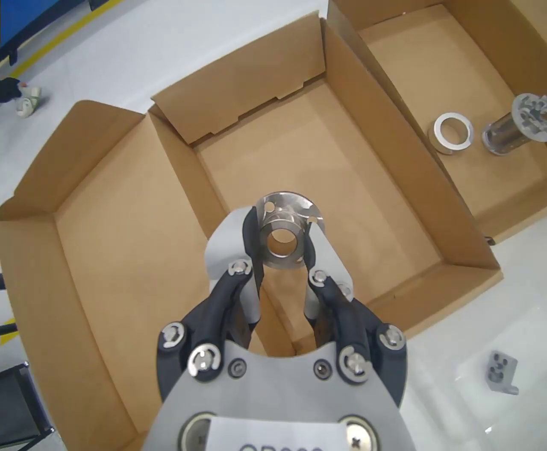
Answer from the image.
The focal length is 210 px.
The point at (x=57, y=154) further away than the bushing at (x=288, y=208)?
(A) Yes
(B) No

A

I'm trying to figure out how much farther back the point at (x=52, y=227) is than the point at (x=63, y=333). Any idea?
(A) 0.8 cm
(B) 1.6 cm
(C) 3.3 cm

C

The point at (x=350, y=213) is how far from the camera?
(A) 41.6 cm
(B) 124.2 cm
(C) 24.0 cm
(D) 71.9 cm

C

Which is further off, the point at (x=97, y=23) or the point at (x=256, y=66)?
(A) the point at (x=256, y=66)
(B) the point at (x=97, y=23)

B

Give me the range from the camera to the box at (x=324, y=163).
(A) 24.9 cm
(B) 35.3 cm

A

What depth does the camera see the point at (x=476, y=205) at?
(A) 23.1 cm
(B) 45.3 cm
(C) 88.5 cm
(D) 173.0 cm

A

